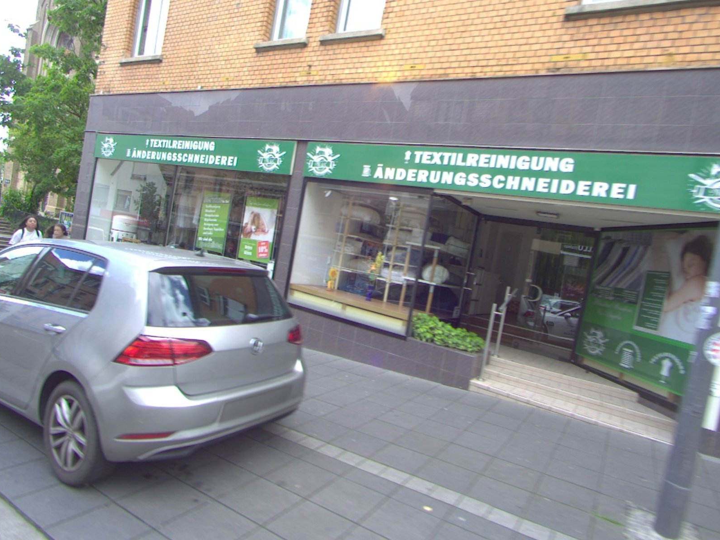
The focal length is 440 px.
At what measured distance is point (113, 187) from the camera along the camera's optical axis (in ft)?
37.3

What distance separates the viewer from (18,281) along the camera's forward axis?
128 inches

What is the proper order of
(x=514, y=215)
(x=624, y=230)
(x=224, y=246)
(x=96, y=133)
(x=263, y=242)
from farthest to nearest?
(x=96, y=133) → (x=224, y=246) → (x=263, y=242) → (x=514, y=215) → (x=624, y=230)

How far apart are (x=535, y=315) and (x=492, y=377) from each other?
6.12m

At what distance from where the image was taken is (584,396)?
560 cm

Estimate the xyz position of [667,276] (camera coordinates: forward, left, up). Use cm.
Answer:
(563, -392, -8)

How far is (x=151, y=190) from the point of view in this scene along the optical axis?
10258 mm

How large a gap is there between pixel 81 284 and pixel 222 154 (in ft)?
19.5

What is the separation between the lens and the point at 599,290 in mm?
6822

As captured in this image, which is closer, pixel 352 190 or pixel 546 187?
pixel 546 187

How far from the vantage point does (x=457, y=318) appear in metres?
8.12

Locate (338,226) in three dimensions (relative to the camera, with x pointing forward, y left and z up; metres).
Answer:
(8.41, 0.41, 0.78)

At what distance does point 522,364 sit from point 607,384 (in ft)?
3.64

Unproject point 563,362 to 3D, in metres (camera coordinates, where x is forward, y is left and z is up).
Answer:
(7.21, -3.33, -1.45)

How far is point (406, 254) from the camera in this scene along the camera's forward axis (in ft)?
26.0

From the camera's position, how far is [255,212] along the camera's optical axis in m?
8.75

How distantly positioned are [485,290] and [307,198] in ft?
14.7

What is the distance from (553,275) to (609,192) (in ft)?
22.4

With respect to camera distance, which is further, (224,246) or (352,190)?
(224,246)

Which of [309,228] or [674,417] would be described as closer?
[674,417]

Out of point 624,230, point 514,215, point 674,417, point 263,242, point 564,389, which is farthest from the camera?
point 263,242

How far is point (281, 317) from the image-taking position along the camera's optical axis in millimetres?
3378

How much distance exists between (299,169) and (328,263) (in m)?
1.76
